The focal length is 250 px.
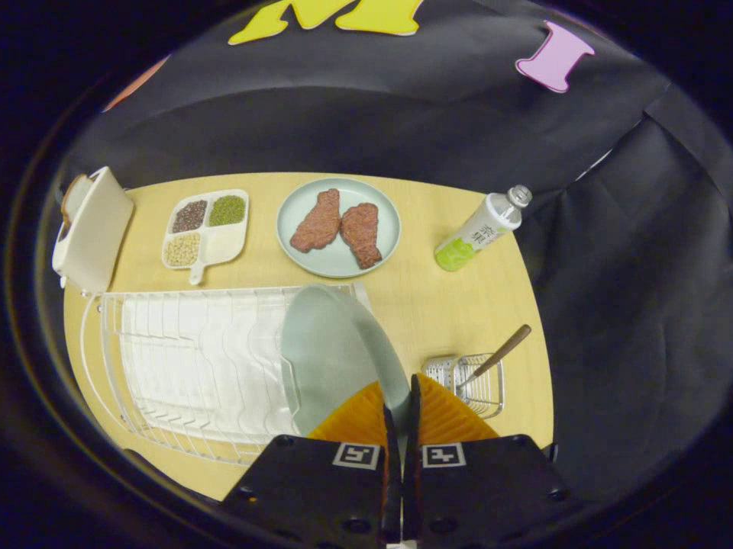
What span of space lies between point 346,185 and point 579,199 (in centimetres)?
77.5

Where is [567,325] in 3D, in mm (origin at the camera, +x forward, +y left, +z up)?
(666, -736, -220)

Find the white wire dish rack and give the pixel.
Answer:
[163,358]

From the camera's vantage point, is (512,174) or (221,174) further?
(512,174)

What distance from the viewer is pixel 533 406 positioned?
33.6 cm

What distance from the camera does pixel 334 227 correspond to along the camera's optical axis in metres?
0.41

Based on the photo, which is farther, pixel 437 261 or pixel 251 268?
pixel 437 261

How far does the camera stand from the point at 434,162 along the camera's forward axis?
56.9 centimetres

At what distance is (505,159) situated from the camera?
542 mm

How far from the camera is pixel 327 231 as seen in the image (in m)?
0.40

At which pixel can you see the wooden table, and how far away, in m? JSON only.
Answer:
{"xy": [437, 304], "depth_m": 0.403}

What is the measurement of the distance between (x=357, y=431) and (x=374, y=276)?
1.081 feet

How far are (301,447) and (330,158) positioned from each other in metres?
0.61

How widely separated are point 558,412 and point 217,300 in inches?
49.05

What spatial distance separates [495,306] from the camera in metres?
0.42

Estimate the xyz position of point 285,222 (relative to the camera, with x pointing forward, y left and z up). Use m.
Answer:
(0.402, 0.143, 0.103)

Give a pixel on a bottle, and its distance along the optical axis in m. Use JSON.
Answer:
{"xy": [479, 229], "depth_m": 0.312}

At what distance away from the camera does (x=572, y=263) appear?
64.3 centimetres

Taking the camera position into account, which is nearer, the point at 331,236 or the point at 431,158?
the point at 331,236

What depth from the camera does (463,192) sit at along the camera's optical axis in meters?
0.56

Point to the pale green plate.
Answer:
[338, 351]
